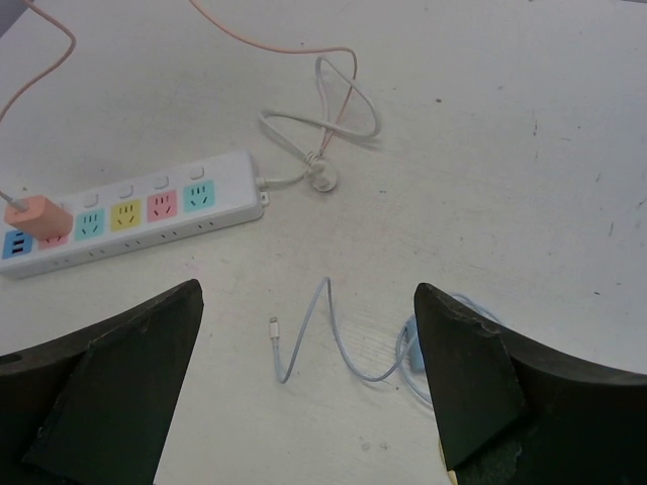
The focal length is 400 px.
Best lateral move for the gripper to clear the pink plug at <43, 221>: right.
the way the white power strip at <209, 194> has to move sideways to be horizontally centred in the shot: right.
